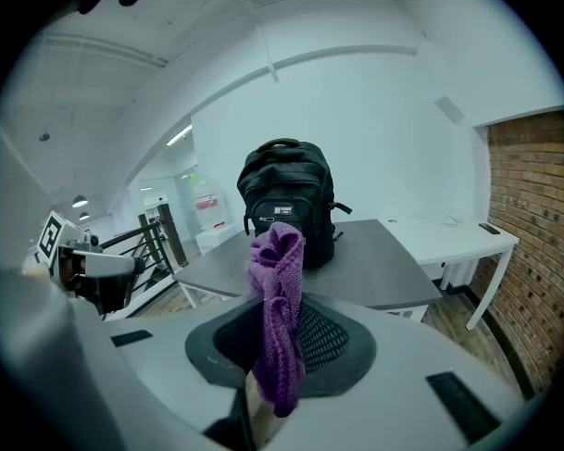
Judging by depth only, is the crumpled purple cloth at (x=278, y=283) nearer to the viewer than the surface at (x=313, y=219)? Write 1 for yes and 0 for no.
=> 1
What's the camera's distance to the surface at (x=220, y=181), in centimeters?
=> 125.6 cm
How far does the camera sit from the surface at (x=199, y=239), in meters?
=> 1.124 m
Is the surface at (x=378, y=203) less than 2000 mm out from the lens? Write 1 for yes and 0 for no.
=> 1
